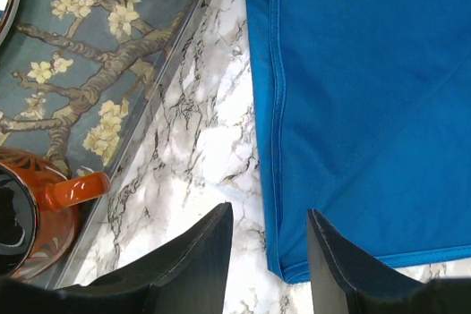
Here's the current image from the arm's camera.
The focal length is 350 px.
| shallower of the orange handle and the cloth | orange handle |
